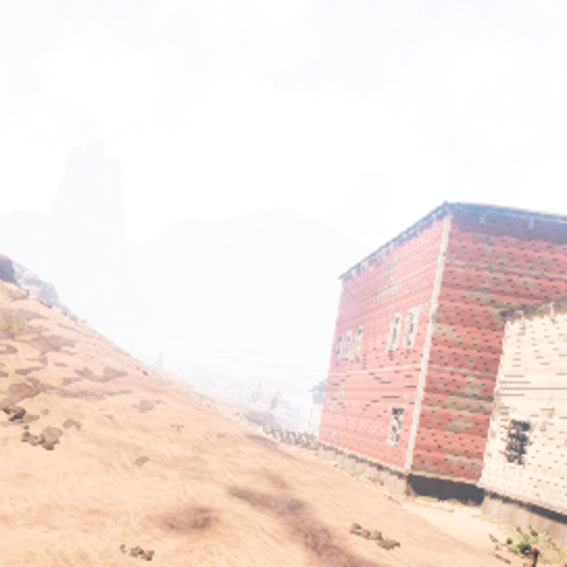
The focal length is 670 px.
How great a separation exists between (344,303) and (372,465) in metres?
13.1

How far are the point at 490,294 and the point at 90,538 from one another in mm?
22126

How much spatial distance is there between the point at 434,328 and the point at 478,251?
330 centimetres

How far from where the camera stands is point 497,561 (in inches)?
476

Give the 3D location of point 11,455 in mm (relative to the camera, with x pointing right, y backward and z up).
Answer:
(-4412, -9974, -2783)

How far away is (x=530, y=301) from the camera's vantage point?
2781 centimetres

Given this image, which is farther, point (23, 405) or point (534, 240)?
point (534, 240)

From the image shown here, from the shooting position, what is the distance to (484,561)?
38.1ft

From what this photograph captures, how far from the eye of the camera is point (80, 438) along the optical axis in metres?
11.3

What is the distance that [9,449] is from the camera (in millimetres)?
10146

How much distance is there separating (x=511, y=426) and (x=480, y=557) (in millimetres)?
12717

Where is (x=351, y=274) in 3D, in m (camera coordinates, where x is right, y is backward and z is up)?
(3.58, -41.62, 0.23)

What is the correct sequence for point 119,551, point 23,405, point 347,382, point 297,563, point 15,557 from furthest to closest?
point 347,382 → point 23,405 → point 297,563 → point 119,551 → point 15,557

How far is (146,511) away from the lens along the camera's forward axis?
30.5 ft

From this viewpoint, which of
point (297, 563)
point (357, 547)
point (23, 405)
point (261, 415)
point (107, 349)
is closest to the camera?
point (297, 563)

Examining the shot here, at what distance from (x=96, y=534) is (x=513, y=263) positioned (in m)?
22.8

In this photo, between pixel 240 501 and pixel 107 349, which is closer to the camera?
pixel 240 501

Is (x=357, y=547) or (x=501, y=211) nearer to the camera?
(x=357, y=547)

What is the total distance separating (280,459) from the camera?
45.7 feet

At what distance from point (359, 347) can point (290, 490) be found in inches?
958

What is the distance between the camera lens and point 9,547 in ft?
23.8

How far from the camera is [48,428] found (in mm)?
11319

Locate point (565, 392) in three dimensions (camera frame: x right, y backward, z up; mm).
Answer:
(7917, -21388, -3406)
